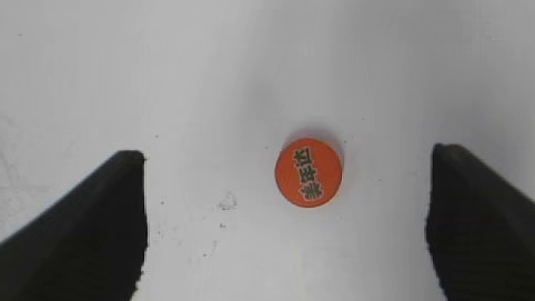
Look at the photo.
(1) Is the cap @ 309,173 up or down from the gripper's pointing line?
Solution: down
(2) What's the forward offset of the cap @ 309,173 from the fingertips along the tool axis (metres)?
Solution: 0.088 m
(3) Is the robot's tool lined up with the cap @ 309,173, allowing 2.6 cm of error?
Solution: no
